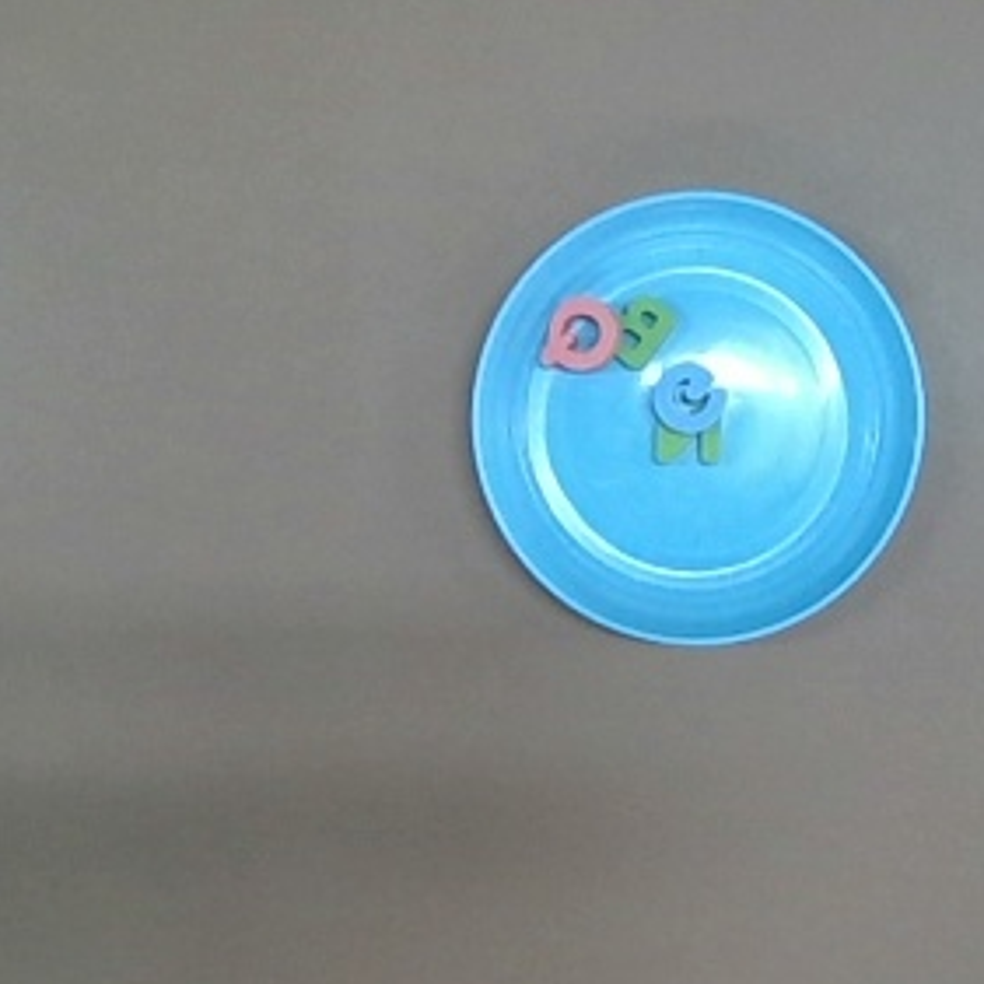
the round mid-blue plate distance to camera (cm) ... 60.6
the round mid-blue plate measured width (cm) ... 19.7
